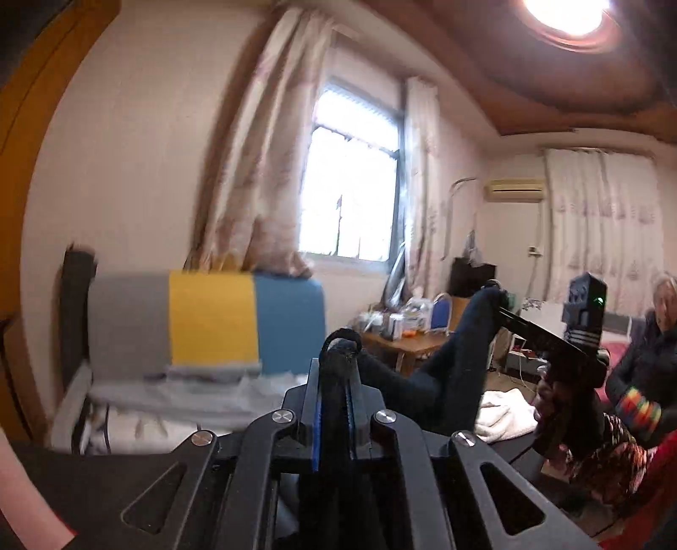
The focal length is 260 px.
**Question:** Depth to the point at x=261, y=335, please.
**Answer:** ~108.8 cm.

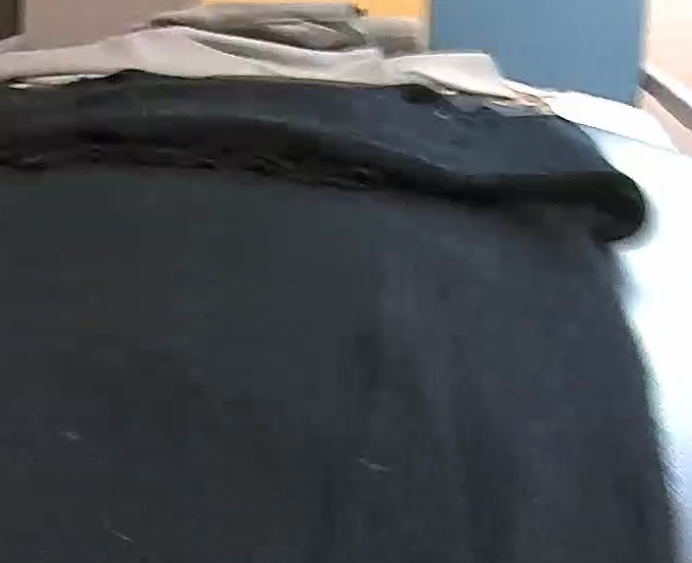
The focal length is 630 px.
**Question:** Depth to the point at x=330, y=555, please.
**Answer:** ~14.3 cm.

